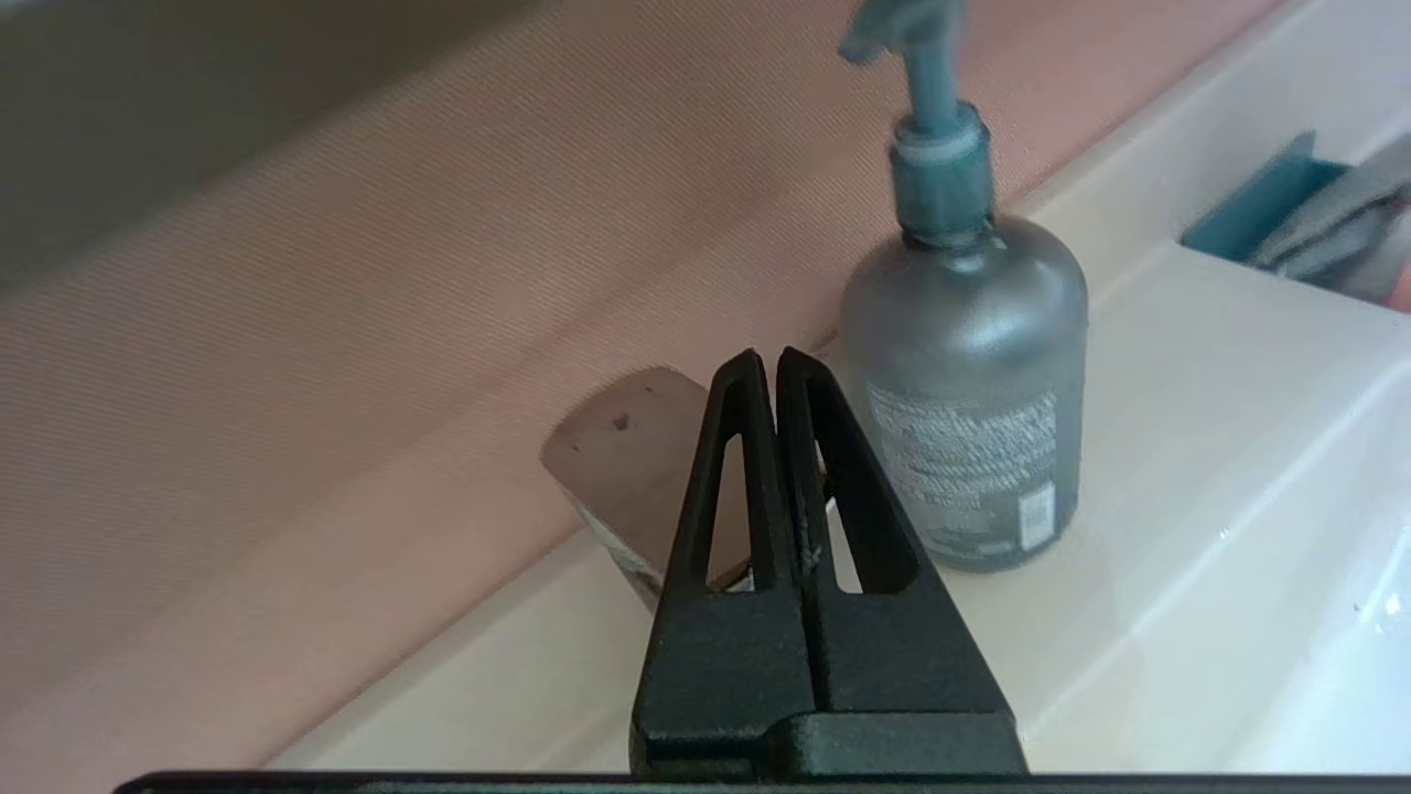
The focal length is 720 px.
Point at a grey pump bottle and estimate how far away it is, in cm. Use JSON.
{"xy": [967, 290], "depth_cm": 20.4}
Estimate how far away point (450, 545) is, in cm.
25.8
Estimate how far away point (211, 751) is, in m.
0.247
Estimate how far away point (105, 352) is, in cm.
17.5
